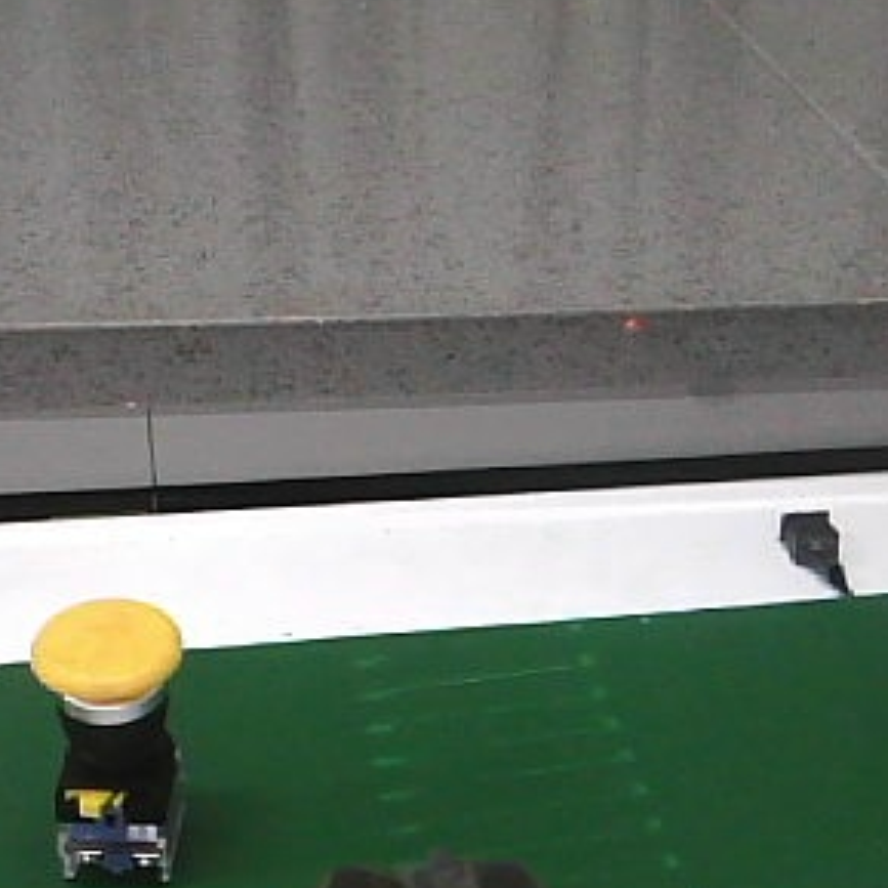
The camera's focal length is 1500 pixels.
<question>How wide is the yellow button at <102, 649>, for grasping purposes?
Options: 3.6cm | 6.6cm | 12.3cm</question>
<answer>3.6cm</answer>
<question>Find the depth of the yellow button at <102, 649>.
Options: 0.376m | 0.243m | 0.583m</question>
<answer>0.376m</answer>
